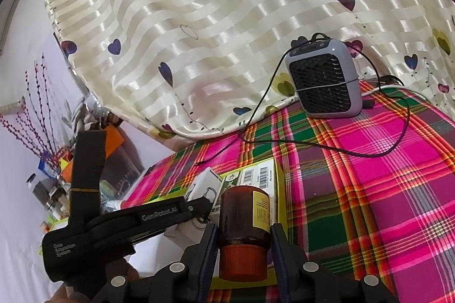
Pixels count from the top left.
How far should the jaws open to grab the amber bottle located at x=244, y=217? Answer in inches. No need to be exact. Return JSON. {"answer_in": 1}
